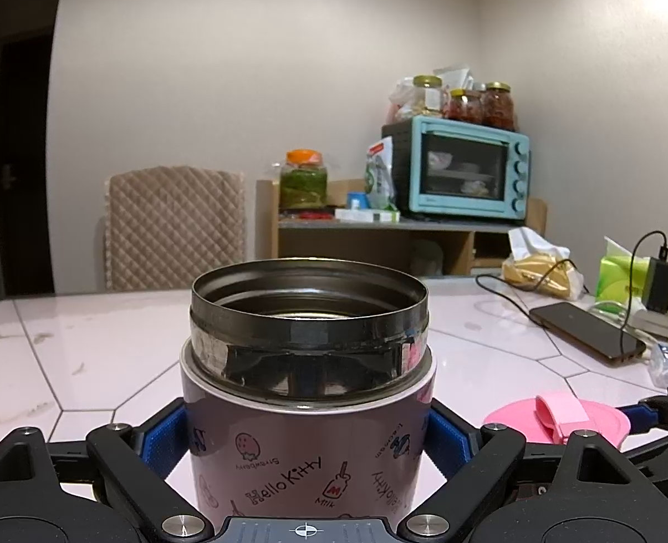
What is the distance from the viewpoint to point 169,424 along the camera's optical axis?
0.10 meters

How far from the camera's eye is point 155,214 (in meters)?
1.10

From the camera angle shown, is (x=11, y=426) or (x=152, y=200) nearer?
(x=11, y=426)

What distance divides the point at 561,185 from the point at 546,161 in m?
0.11

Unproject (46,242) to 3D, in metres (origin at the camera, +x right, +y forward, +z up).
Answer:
(-1.925, 2.315, 0.234)

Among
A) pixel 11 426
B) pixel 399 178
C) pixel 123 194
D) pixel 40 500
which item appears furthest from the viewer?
pixel 399 178

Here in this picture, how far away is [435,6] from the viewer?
1.32 m

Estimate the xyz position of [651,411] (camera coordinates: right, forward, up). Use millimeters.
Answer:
(191, 182, -77)

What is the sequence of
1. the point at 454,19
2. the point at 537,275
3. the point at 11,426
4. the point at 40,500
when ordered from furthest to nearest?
the point at 454,19
the point at 537,275
the point at 11,426
the point at 40,500

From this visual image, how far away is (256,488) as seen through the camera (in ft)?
0.30

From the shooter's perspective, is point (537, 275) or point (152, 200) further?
point (152, 200)

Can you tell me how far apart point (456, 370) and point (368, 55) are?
1.27 m

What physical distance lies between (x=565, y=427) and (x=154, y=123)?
132.5 centimetres

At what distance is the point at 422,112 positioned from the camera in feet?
3.74

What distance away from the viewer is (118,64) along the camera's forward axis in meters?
1.09

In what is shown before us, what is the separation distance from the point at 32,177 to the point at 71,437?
2844 mm

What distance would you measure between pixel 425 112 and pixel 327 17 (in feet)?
1.66

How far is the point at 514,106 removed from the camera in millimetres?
1272

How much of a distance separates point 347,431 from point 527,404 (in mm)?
187

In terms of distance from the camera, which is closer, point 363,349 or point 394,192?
point 363,349

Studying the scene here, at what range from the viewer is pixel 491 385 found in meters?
0.32

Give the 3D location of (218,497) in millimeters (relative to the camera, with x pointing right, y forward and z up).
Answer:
(-31, 99, -62)

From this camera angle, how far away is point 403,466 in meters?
0.10
